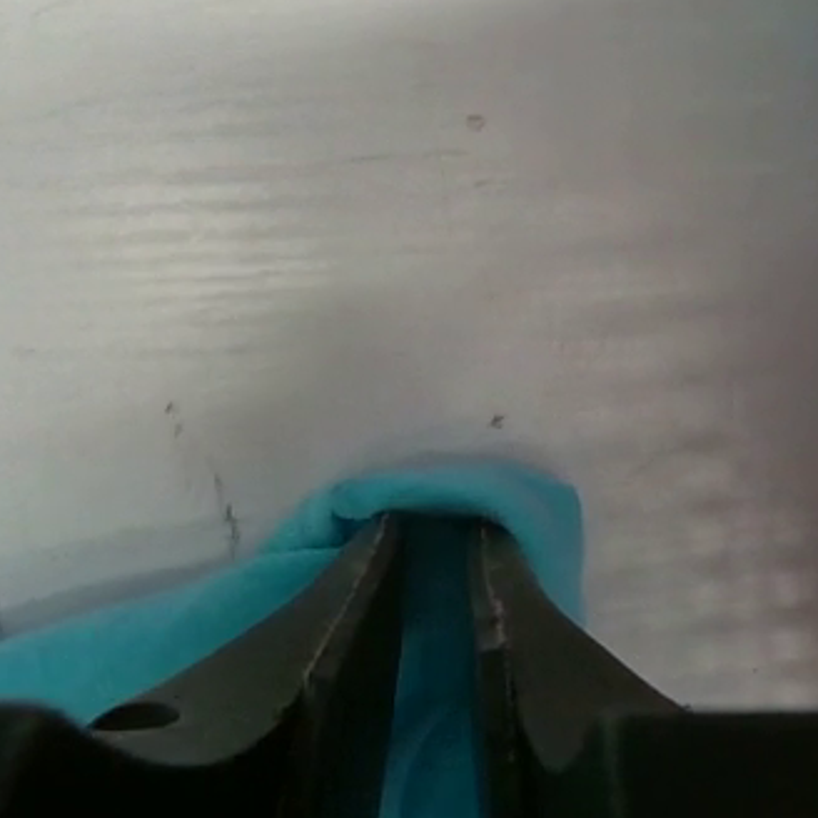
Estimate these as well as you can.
**Am I to the right of the teal cloth at pixel (88, 662), meaning I should slide left?**
Yes.

